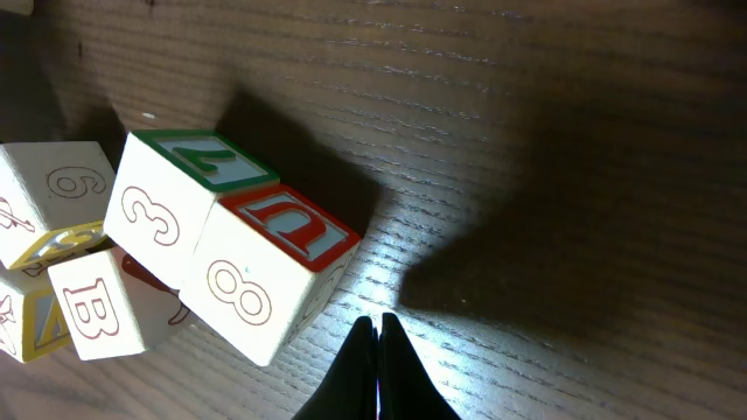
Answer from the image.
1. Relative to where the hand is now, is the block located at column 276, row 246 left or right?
It's left for the block located at column 276, row 246.
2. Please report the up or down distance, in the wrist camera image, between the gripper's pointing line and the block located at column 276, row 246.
3.0 cm up relative to the gripper axis.
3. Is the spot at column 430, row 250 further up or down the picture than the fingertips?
The spot at column 430, row 250 is further up in the picture.
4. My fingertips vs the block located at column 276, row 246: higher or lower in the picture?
The fingertips are lower in the picture.
